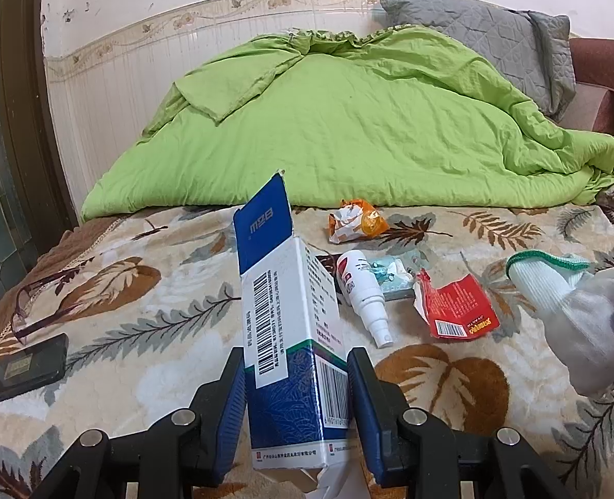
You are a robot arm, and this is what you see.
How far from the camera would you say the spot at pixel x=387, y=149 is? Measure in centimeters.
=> 59.6 centimeters
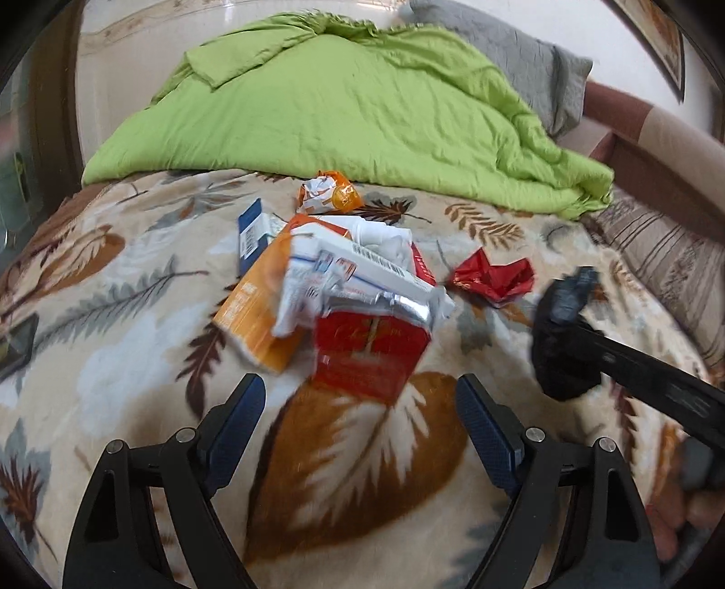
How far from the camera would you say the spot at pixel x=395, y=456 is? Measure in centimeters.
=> 14.1 centimeters
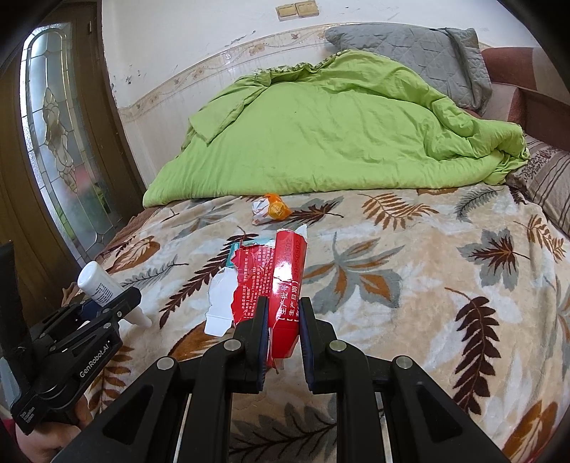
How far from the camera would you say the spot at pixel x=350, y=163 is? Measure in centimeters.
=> 49.1 centimeters
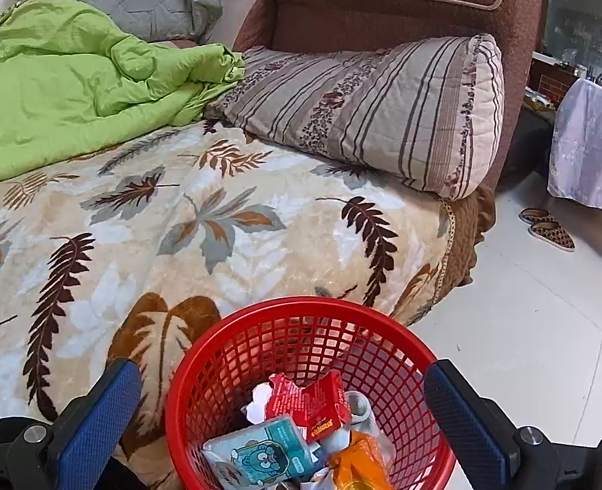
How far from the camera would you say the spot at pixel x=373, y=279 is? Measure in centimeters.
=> 39.3 centimeters
